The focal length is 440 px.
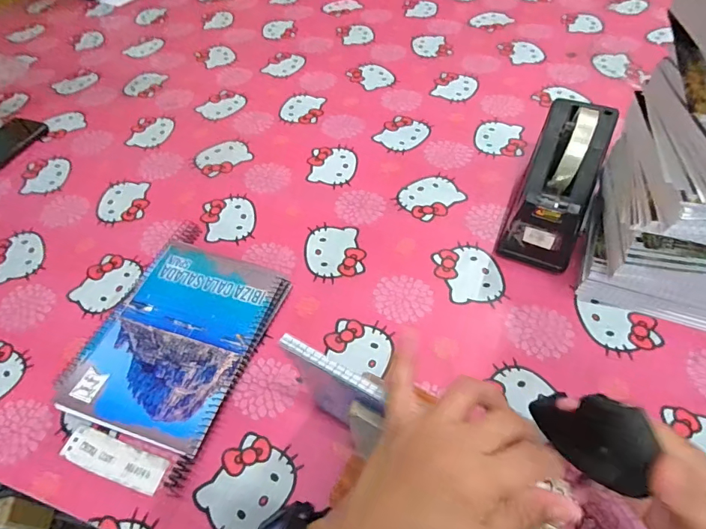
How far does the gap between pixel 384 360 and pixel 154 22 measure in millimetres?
970

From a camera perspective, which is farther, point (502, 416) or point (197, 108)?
point (197, 108)

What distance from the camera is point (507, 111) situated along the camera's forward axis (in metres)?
0.691

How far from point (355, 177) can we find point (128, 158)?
35.9 centimetres

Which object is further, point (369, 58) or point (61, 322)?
point (369, 58)

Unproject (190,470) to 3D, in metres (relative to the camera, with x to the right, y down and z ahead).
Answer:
(-0.148, 0.187, 0.398)

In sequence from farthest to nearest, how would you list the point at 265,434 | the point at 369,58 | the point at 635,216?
the point at 369,58 → the point at 265,434 → the point at 635,216

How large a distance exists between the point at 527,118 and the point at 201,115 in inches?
20.80

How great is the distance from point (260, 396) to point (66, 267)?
322 mm

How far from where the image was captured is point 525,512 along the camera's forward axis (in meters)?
0.211

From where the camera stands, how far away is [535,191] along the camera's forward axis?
482 millimetres

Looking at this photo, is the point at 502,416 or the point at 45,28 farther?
the point at 45,28

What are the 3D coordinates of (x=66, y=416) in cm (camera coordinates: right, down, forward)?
(-28.4, 15.1, 43.4)

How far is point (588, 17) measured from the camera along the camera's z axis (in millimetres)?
853

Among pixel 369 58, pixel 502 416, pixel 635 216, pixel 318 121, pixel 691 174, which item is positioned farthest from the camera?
pixel 369 58

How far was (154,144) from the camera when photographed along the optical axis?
0.703 m

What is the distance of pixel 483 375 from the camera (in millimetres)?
434

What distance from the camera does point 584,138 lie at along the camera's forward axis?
18.45 inches

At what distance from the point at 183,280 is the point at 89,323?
0.415ft

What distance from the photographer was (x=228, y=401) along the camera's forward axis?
0.438m

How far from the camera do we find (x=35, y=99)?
31.84 inches

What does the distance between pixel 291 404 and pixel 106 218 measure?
38.5cm

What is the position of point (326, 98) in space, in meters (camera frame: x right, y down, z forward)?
(-0.045, -0.282, 0.744)
